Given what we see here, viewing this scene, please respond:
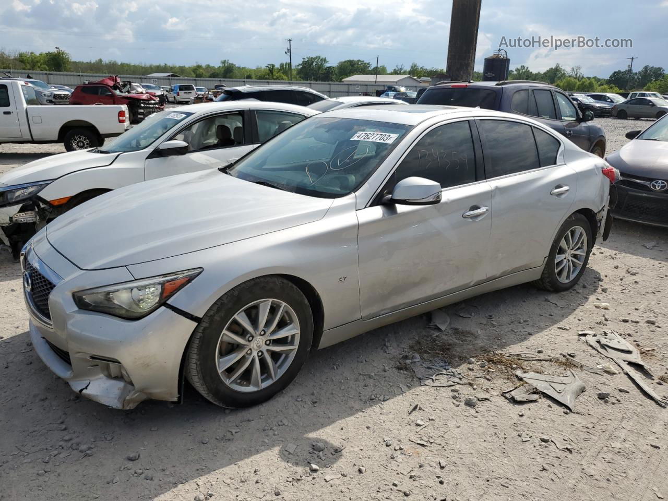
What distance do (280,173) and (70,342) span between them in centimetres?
179

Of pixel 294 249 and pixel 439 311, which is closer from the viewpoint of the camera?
pixel 294 249

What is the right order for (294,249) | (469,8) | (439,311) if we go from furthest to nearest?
(469,8) > (439,311) > (294,249)

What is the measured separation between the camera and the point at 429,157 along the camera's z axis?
3814mm

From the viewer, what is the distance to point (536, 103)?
357 inches

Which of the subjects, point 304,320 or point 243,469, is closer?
point 243,469

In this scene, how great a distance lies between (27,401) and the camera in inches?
128

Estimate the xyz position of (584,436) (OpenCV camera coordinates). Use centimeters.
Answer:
(140, 104, 305)

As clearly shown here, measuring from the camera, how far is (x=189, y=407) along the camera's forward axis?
3229mm

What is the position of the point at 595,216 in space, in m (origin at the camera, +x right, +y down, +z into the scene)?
(2.39, -0.31, 5.01)

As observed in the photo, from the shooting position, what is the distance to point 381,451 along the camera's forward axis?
114 inches

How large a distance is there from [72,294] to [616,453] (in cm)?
297

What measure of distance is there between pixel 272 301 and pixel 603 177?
11.7ft

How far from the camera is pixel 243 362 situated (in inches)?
121

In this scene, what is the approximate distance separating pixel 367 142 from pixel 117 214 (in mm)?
1712

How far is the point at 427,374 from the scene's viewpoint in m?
3.65

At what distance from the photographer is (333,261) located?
10.6 feet

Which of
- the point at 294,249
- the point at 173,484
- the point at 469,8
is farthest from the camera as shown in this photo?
the point at 469,8

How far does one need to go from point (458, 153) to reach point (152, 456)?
9.26 ft

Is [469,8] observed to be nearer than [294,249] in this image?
No

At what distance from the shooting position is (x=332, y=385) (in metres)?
3.51

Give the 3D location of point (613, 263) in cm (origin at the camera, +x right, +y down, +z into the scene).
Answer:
(313, 14, 613)

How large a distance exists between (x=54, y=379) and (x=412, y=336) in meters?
2.48
